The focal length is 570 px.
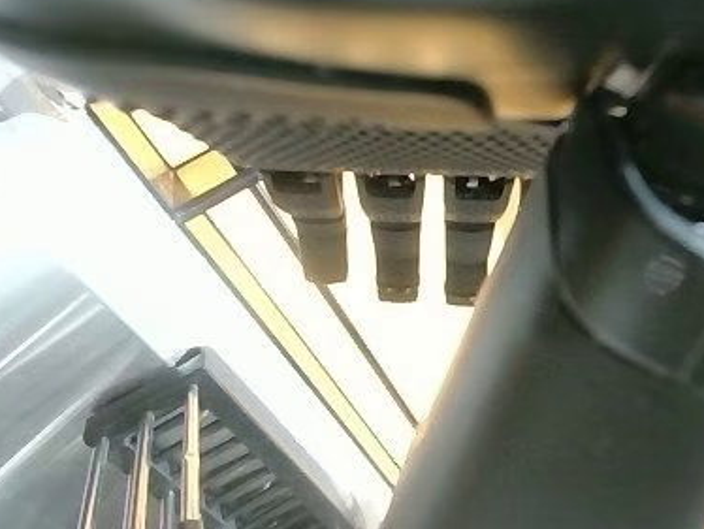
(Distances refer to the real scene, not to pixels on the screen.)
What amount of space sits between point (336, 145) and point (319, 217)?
0.053 m

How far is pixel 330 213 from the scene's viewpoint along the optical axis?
13.2 cm

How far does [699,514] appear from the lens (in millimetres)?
52

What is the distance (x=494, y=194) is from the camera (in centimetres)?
11.4

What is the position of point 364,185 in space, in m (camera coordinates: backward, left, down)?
(-0.125, -0.003, -0.016)

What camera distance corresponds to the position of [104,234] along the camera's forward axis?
381 mm

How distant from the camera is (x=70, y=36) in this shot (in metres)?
0.061

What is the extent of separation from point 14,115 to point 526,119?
0.345 metres

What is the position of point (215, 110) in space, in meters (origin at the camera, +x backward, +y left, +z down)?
(-0.072, 0.015, -0.017)

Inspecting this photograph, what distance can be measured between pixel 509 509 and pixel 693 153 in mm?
41

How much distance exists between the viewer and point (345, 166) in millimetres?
87

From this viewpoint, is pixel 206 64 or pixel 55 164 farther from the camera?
pixel 55 164

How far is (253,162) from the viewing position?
0.295 feet

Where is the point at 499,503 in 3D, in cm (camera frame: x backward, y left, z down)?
(-5.9, -1.6, 2.6)

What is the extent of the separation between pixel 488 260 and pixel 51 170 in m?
0.297

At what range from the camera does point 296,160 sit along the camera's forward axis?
3.44 inches

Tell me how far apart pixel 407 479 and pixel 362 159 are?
0.044 metres

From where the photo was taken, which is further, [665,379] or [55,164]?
[55,164]

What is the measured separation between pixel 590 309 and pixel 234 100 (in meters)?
0.044

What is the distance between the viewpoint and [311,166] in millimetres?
89
